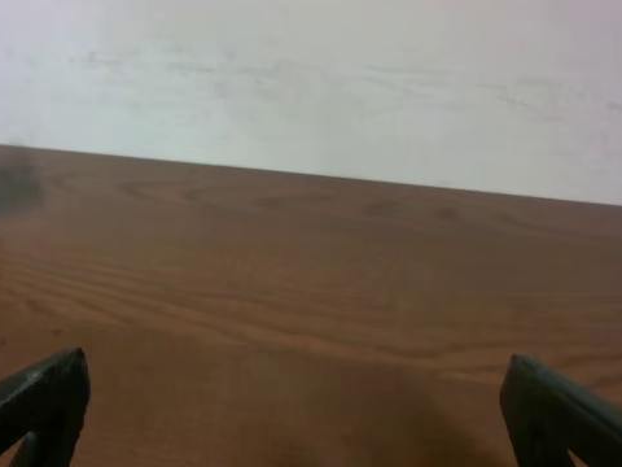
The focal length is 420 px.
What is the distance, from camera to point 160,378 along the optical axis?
0.294 metres

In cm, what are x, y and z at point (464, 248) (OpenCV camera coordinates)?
(16.8, 1.6, 46.6)

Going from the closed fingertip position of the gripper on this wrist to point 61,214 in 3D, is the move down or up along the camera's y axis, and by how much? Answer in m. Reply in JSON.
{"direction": "up", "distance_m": 0.057}

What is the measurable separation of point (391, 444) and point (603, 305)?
0.264 meters

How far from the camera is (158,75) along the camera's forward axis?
1.909ft

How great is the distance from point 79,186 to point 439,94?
489 mm

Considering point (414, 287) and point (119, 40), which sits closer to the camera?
point (414, 287)

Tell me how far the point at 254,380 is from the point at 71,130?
1.811 feet

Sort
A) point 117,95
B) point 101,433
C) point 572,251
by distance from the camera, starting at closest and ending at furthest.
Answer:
point 101,433 < point 572,251 < point 117,95

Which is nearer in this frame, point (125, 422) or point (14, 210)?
point (125, 422)

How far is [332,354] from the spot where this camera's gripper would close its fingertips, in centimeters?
23.7

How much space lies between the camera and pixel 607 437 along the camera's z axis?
0.219 ft

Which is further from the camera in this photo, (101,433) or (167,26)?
(167,26)

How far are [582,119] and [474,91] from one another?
139mm

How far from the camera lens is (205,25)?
1.773ft

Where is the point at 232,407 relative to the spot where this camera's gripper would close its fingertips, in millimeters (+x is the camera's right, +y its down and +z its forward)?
(-48, 81, 182)

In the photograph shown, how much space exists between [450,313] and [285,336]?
0.147 m

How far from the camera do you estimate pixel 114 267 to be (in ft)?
1.314

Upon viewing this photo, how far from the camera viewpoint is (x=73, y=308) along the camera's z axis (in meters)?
0.349

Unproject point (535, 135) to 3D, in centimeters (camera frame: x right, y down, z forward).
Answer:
(29.0, -12.7, 55.1)

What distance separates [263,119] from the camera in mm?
590

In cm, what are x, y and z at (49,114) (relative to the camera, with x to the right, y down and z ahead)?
(-40.7, -18.5, 63.6)

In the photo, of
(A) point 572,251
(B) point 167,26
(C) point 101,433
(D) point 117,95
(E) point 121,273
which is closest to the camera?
(C) point 101,433

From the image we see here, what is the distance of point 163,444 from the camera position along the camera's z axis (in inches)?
9.92

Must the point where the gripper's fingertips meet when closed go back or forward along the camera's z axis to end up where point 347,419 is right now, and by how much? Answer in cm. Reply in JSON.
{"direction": "forward", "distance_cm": 18.1}

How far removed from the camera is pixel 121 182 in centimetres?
56.6

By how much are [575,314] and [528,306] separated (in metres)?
0.041
